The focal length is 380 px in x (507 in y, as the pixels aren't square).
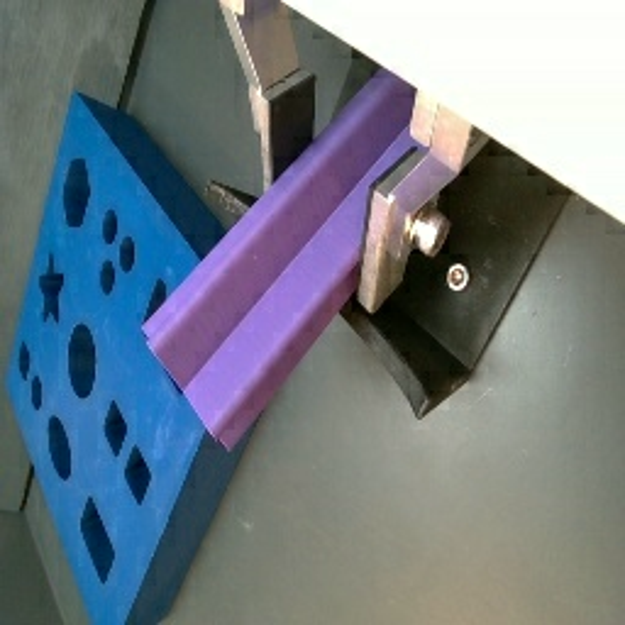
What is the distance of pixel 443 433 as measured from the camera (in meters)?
0.190

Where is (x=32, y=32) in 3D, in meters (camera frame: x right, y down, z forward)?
(-0.219, -0.171, 0.306)

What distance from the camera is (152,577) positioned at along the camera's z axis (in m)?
0.255

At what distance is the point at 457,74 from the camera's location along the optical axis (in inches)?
2.78

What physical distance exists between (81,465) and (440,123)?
0.997ft

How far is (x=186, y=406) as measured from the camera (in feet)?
0.726

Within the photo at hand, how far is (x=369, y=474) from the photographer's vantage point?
21.2 centimetres

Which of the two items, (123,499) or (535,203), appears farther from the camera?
(123,499)

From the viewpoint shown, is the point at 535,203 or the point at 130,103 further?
the point at 130,103

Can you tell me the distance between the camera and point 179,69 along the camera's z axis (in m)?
0.300

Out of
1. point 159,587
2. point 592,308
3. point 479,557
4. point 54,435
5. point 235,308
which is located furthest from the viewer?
point 54,435

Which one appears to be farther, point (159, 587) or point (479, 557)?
point (159, 587)

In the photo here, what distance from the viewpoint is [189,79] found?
0.293 meters

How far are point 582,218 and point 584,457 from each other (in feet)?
0.246

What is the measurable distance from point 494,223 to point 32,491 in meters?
0.525

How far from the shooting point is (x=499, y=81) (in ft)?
0.216

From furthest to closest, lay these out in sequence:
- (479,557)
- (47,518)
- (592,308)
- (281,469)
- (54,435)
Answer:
(47,518), (54,435), (281,469), (479,557), (592,308)

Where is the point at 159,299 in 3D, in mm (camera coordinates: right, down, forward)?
(-93, -8, 244)

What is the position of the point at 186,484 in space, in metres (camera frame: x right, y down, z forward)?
(-0.071, 0.076, 0.228)

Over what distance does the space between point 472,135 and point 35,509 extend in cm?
53.9

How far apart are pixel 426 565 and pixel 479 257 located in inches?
4.69

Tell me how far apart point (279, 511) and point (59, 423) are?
0.693 feet

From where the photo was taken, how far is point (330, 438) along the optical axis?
225mm
